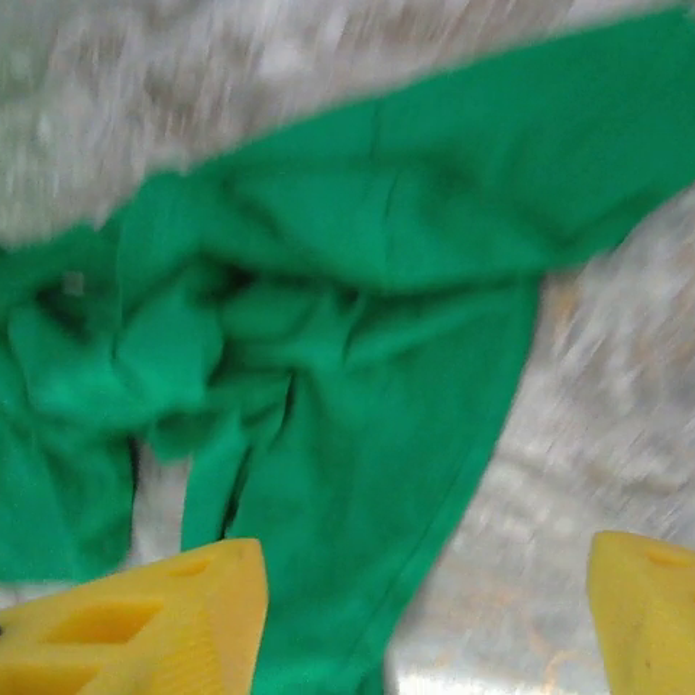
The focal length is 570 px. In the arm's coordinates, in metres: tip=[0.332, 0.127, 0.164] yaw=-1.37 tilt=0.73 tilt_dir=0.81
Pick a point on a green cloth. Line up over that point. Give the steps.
Green cloth: at (300, 314)
Spot straight below the gripper: (594, 479)
Offset right in the image ≈ -0.107 m
Offset up in the image ≈ 0.069 m
Image right, in the arm's axes = (cos(yaw), sin(yaw)) = (cos(-1.37), sin(-1.37)) = (0.199, -0.980)
Image up, in the arm's axes = (-sin(yaw), cos(yaw)) = (0.980, 0.199)
Move = offset right * image right + offset up * image up = -0.107 * (0.199, -0.980) + 0.069 * (0.980, 0.199) = (0.046, 0.119) m
New position = tip + move = (0.332, 0.127) + (0.046, 0.119) = (0.378, 0.246) m
Distance to move = sqrt(0.046^2 + 0.119^2) = 0.128 m
Lined up to begin with (within 0.02 m)? 0.128 >= 0.02, so no
